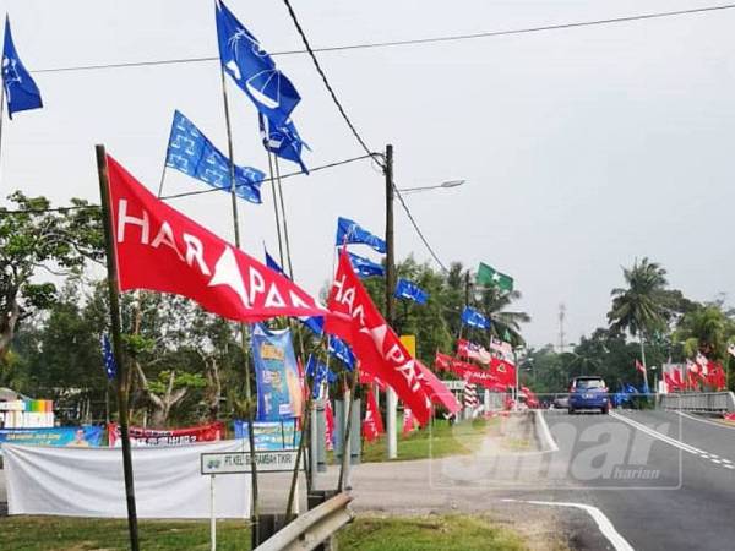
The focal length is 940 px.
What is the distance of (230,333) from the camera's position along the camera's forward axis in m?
49.8

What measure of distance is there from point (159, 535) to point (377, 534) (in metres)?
2.96

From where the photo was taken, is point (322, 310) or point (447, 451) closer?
point (322, 310)

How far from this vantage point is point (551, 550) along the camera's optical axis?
10.4 meters

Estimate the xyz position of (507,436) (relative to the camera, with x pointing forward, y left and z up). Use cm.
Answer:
(3123, -464, -533)

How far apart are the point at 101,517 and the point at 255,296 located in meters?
8.80

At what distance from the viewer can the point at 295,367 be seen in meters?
9.73

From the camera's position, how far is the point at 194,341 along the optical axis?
189 feet

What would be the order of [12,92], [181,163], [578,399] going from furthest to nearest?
[578,399]
[12,92]
[181,163]

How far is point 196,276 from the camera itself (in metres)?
5.14

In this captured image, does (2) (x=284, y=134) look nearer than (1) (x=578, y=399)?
Yes

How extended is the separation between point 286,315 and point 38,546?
25.0ft

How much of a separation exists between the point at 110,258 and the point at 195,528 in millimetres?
8838

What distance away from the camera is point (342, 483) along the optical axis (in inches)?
374

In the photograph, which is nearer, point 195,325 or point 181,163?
point 181,163

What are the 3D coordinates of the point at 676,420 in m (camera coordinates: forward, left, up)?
(39.44, -12.92, -6.06)

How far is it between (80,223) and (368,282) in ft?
73.6

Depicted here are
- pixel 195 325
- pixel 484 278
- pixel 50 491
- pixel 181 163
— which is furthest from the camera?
pixel 195 325

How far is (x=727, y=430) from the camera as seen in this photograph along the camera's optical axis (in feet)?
108

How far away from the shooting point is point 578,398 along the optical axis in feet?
157

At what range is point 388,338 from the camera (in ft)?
27.5

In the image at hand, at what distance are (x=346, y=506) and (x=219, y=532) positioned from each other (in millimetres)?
4094

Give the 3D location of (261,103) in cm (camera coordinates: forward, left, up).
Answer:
(941, 106, 172)
